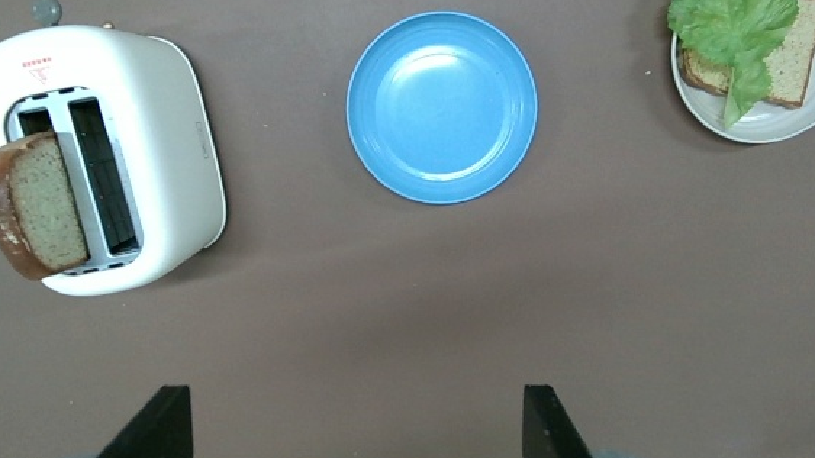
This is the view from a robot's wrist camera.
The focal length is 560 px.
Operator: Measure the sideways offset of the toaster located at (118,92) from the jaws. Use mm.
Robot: 211 left
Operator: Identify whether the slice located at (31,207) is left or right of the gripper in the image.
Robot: left
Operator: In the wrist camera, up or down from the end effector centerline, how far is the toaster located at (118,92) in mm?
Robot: 111 up
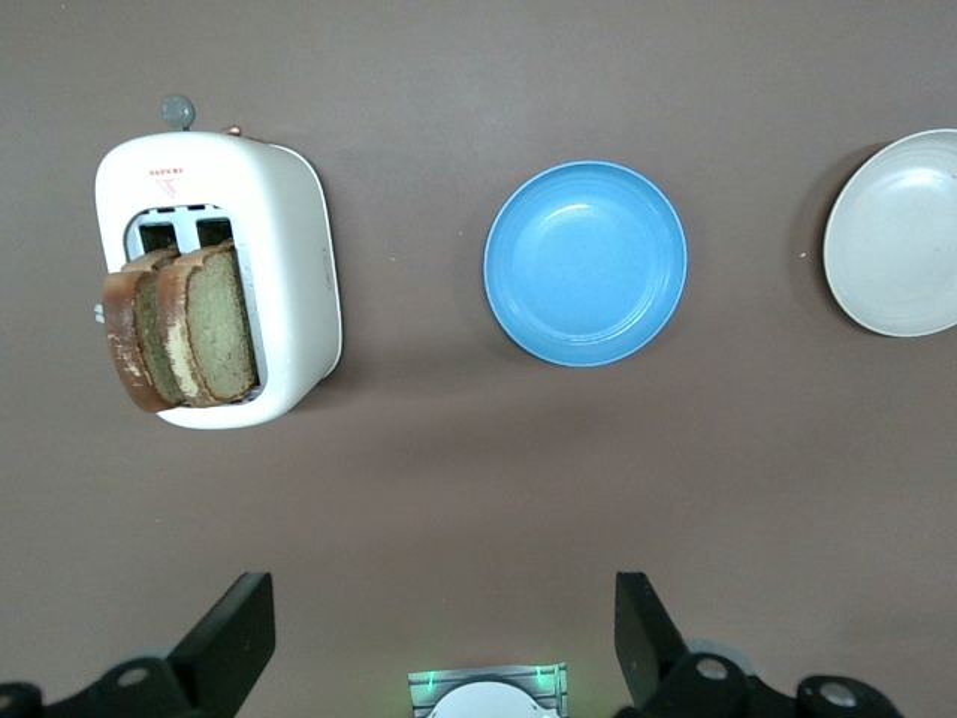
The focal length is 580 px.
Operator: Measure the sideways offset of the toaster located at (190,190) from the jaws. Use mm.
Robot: 198 left
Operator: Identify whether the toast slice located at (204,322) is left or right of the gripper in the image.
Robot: left
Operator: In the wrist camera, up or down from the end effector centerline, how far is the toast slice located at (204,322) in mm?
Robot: 71 up
